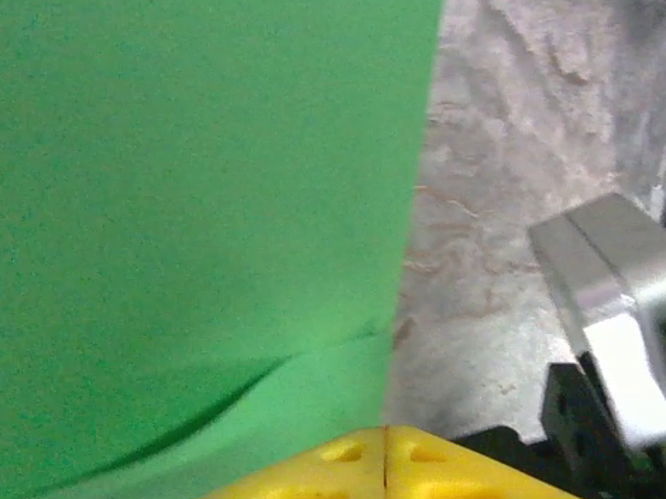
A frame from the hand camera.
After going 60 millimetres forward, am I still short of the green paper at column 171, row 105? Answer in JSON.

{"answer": false}

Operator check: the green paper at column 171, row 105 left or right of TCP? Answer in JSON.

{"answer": "left"}

